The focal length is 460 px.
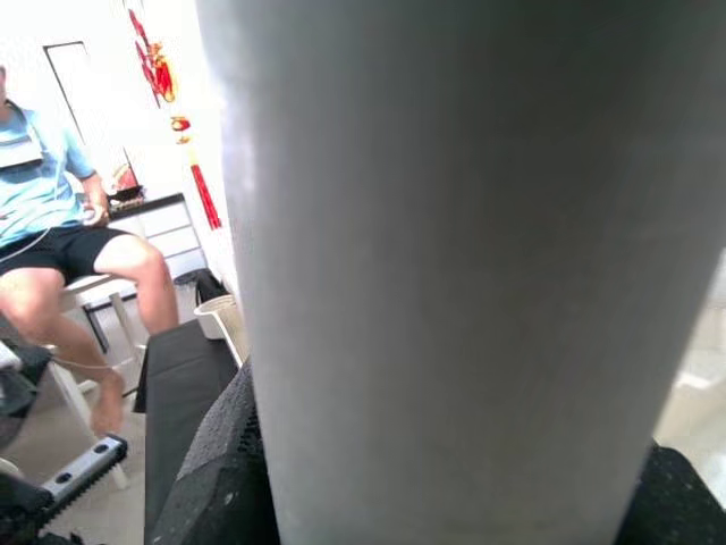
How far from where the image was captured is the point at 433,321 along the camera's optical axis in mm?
52

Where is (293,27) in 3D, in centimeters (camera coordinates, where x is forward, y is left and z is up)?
(4.8, 0.7, 2.5)

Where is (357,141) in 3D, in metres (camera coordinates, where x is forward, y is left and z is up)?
(0.049, 0.001, 0.014)

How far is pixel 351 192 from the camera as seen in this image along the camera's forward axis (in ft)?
0.165

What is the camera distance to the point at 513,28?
4.5cm

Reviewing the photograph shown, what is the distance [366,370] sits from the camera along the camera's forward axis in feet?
0.182

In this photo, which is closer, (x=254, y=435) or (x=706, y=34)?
(x=706, y=34)

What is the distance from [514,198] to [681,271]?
0.022 metres

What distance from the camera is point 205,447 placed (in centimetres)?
6.6

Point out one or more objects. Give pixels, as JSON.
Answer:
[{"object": "person", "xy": [56, 226]}]

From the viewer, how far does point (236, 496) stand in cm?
6.1

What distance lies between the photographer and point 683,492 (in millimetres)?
63

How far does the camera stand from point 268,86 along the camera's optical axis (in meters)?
0.051

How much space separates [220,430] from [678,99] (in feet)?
0.229

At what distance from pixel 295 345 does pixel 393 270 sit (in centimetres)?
1.7
